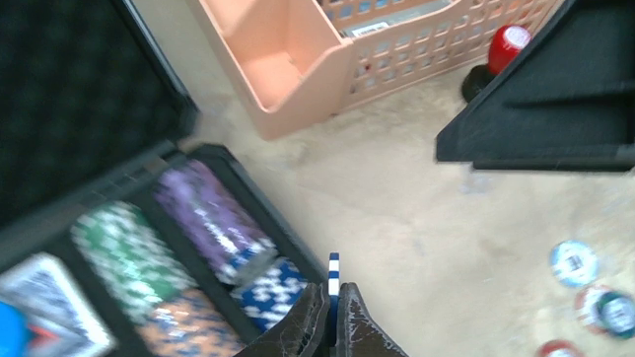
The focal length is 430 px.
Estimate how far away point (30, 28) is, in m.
0.247
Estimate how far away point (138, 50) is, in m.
0.276
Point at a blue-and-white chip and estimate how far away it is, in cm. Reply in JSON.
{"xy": [573, 254], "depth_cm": 36.8}
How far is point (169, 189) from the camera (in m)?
0.260
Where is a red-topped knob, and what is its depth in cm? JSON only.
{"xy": [512, 37], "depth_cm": 34.6}
